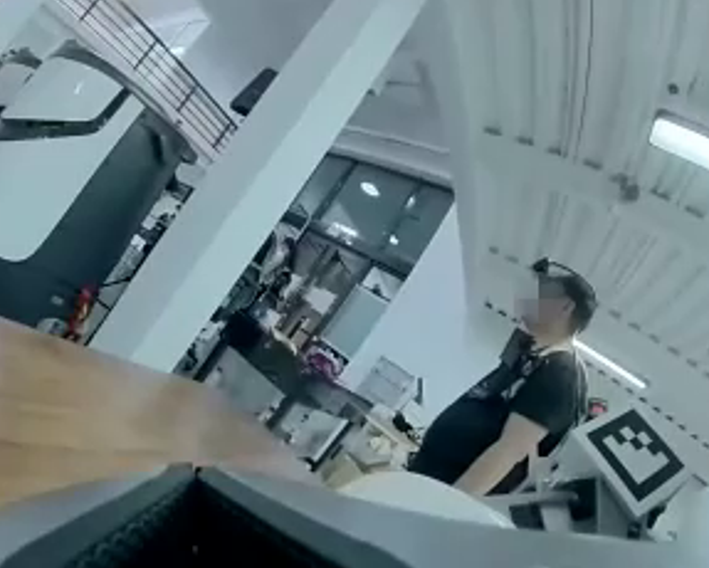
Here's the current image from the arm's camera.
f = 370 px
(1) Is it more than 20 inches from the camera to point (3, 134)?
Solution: Yes
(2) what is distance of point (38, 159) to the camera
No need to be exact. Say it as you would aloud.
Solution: Thirty-four inches
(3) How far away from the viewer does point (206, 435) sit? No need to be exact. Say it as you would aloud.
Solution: Nineteen inches
